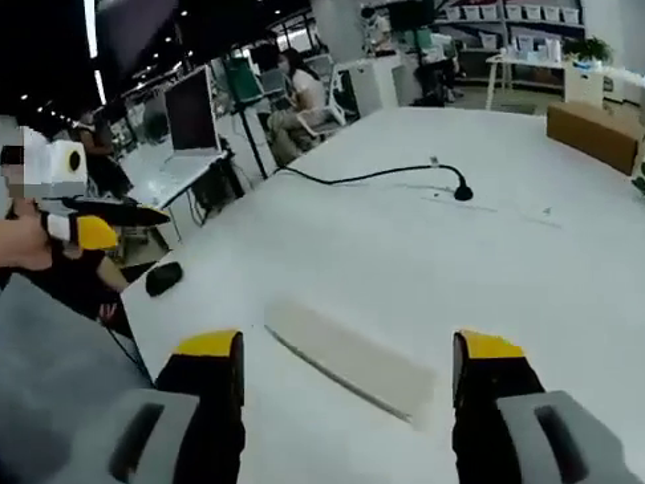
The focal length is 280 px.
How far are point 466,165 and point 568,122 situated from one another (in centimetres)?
34.8

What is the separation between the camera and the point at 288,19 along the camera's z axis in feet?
15.089

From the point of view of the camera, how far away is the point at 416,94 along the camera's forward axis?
4.058m

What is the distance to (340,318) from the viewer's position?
14.43 inches

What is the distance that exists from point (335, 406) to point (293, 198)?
49.7 centimetres

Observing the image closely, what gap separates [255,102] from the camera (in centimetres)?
187.9

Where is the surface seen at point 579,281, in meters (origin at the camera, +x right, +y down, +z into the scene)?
(0.349, 0.069, 0.263)

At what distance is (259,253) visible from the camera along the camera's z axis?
530mm

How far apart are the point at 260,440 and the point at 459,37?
21.177ft

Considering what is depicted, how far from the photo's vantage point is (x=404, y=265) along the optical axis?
0.407 meters

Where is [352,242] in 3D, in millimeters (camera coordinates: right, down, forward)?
(52, 0, 483)

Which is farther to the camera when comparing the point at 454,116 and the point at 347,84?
the point at 347,84

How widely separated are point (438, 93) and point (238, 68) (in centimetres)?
339.2

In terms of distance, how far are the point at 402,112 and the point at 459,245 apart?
829 mm

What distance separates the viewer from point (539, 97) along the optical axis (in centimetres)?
291.9

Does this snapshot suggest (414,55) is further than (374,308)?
Yes

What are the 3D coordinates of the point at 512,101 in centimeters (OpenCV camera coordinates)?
(276.0, -198.1, 299.7)

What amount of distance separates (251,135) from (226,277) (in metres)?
1.786

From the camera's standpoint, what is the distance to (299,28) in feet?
15.721

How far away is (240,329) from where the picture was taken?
1.305ft

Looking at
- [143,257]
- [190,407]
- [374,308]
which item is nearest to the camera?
[190,407]

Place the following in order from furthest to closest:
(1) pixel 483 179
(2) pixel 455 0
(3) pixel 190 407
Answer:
(2) pixel 455 0
(1) pixel 483 179
(3) pixel 190 407

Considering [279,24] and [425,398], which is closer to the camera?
[425,398]
